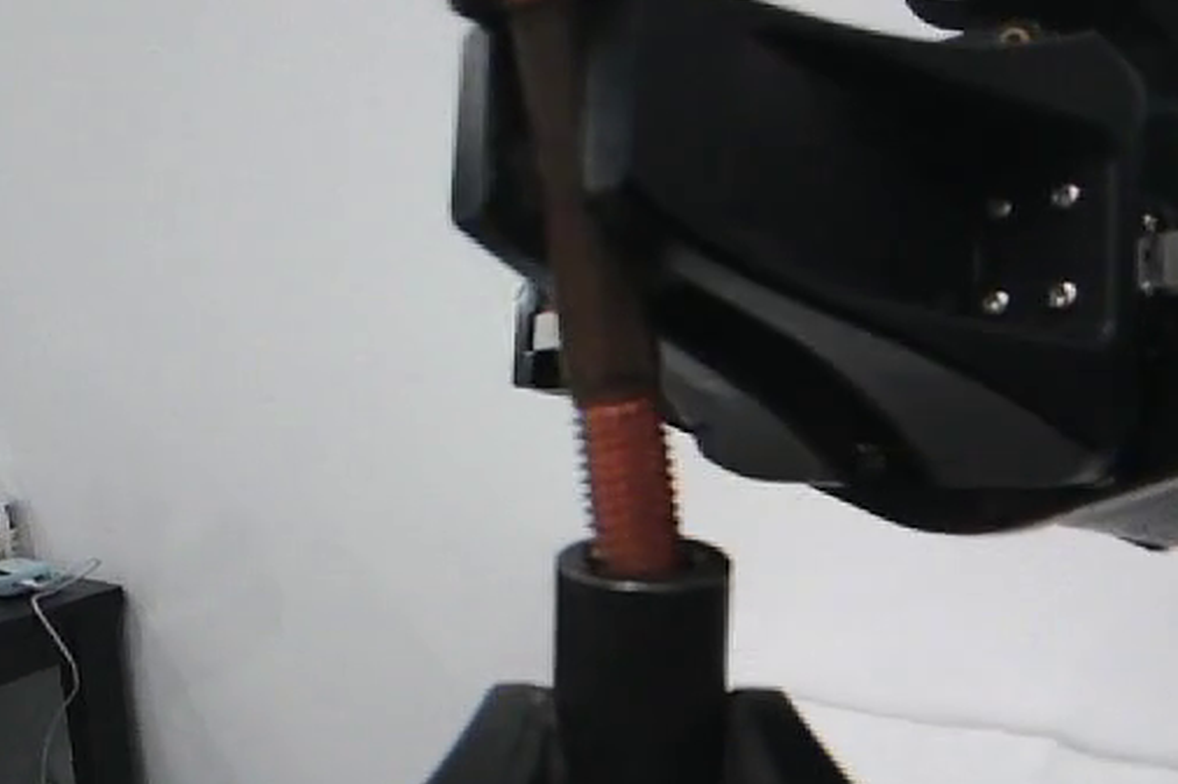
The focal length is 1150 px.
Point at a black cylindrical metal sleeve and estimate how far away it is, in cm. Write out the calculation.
Location: (643, 645)
Endpoints: (560, 723), (723, 727)
Apparent size = √((723 − 560)² + (727 − 723)²) = 163 px
Real size ≈ 1.5 cm
Depth = focal length × real size ÷ apparent size = 1150 × 1.5 ÷ 163 = 10.6 cm
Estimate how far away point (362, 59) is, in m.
0.95
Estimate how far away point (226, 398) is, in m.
1.17
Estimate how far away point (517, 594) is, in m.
1.01
